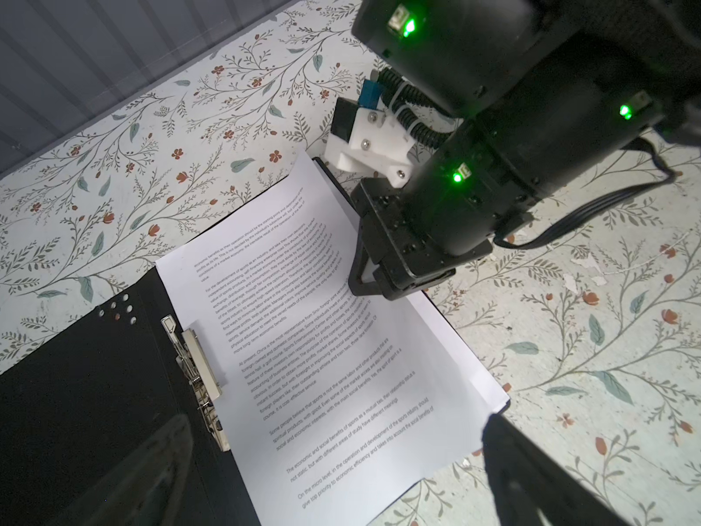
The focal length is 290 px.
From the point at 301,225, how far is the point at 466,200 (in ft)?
0.658

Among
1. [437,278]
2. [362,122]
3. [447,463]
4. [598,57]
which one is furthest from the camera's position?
[447,463]

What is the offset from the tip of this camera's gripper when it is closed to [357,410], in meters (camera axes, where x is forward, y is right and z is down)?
(0.161, 0.011, 0.068)

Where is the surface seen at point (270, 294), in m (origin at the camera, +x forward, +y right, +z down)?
(0.298, -0.083, 0.031)

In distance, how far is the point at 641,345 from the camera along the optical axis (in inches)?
10.00

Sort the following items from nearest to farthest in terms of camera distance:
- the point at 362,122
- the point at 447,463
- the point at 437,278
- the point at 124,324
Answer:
the point at 437,278 → the point at 362,122 → the point at 447,463 → the point at 124,324

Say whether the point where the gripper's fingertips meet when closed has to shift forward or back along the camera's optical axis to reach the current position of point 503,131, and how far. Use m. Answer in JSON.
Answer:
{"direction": "forward", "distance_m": 0.045}

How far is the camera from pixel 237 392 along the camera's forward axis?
10.45 inches

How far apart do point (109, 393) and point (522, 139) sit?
39.4 cm

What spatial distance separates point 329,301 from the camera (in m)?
0.290

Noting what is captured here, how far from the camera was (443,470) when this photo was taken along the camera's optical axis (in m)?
0.237

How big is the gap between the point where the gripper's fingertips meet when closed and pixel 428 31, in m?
0.133

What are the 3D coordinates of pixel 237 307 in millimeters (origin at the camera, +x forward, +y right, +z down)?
(295, -116, 43)

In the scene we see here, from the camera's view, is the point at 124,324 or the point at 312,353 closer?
the point at 312,353

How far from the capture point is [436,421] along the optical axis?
0.811 feet

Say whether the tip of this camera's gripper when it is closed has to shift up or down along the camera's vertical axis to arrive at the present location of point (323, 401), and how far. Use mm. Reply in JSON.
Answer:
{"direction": "down", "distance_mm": 64}

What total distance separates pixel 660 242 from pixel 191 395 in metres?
0.453

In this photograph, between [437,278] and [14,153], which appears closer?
[437,278]

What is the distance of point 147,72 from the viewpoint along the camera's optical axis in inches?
18.24

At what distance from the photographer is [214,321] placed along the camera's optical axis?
0.292 metres

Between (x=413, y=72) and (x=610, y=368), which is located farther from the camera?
(x=610, y=368)

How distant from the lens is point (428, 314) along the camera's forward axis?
0.909ft

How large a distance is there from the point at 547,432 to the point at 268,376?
235mm

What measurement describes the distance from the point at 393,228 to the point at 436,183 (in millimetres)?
33

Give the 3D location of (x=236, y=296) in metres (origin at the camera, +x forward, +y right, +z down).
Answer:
(0.299, -0.119, 0.032)

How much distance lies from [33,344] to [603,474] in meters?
0.558

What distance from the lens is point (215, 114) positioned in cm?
40.6
